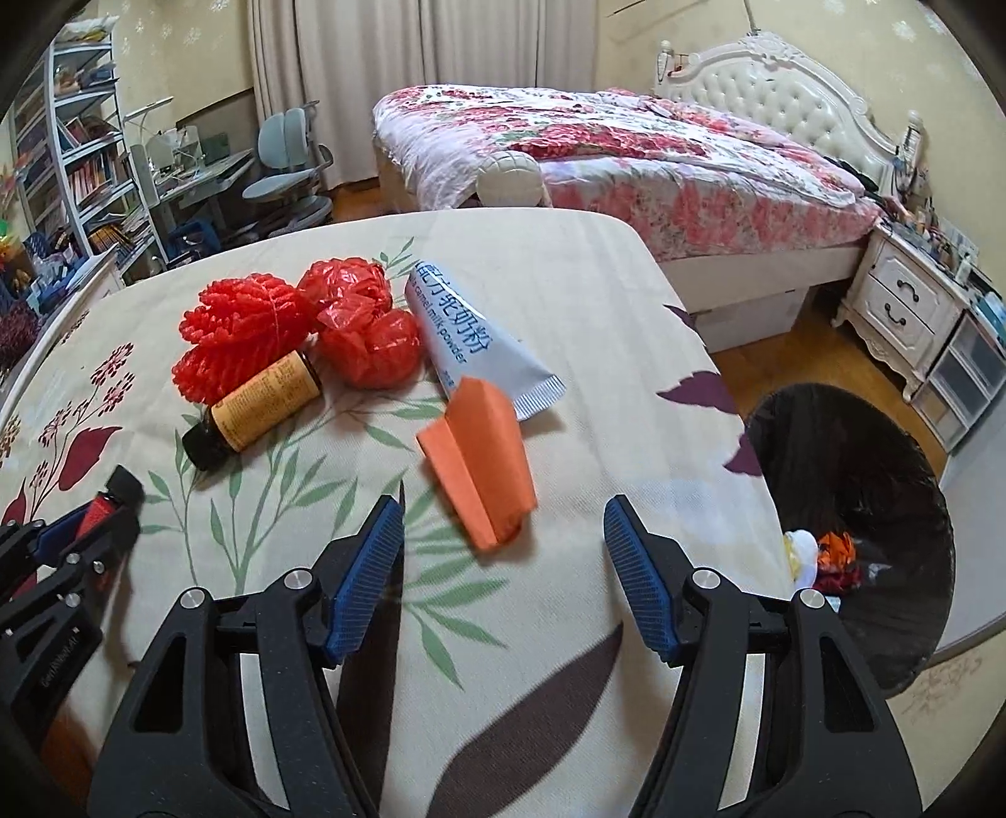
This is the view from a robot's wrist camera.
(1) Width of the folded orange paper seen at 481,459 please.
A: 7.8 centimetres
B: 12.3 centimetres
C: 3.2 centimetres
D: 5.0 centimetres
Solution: C
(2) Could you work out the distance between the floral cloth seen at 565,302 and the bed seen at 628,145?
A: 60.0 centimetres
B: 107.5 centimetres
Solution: A
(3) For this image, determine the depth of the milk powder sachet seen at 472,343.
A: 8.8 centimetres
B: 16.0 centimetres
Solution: B
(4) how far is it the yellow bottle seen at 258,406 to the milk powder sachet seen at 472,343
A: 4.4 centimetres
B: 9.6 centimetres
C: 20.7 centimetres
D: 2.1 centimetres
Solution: B
